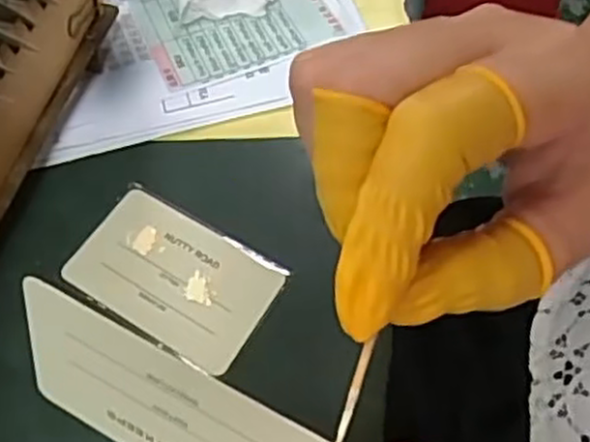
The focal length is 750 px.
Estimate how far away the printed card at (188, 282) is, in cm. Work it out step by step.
Endpoints: (96, 228), (256, 329)
Physical size: about 8.1 cm
Apparent size = sqrt((256 - 96)^2 + (329 - 228)^2) = 189 px
Distance = focal length * physical size / apparent size = 750 * 8.1 / 189 = 32.1 cm
